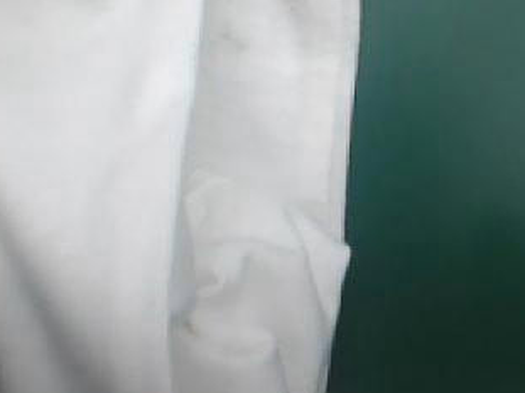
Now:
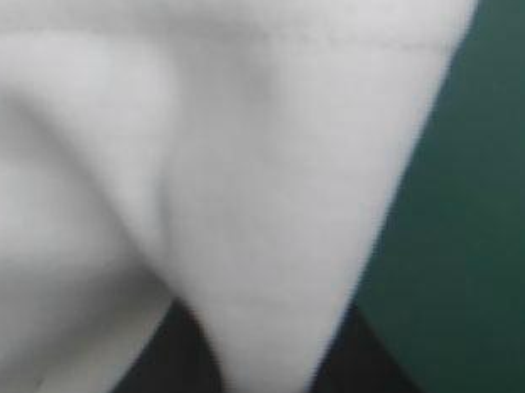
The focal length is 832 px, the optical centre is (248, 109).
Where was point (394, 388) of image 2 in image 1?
on the gripper
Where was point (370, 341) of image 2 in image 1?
on the gripper
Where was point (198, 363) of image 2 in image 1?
on the gripper
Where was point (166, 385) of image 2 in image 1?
on the gripper
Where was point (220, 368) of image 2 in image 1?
on the gripper
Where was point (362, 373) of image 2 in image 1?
on the gripper
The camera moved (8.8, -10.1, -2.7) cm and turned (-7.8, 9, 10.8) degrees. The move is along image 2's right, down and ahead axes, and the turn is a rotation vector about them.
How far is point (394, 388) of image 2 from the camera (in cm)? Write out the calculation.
Same point in image 1: it moves with the camera, so can't triangulate
Depth ≈ 8.6 cm
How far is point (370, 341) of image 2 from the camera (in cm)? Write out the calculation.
Same point in image 1: it moves with the camera, so can't triangulate
Depth ≈ 9.5 cm
